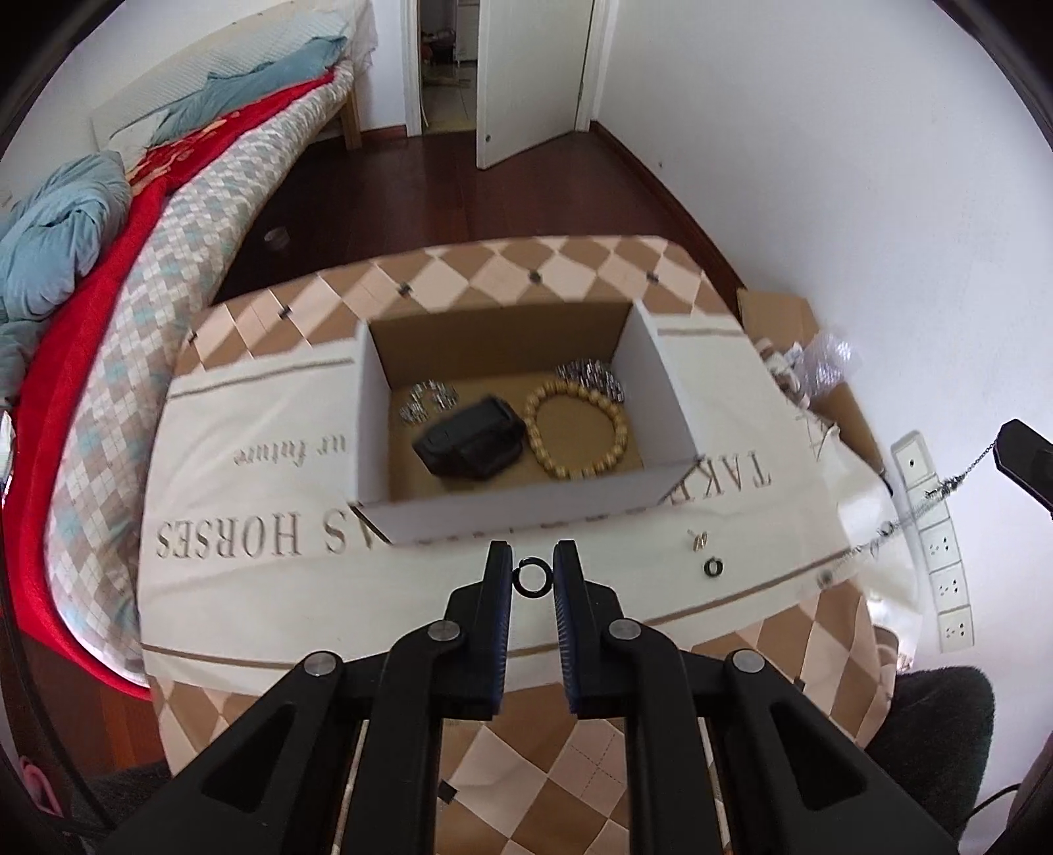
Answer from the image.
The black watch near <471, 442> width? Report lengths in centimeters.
6.0 cm

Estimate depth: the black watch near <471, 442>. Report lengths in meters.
0.217 m

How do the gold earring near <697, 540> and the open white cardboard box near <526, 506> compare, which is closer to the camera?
The open white cardboard box

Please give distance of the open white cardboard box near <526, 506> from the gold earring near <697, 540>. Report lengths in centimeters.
12.4 cm

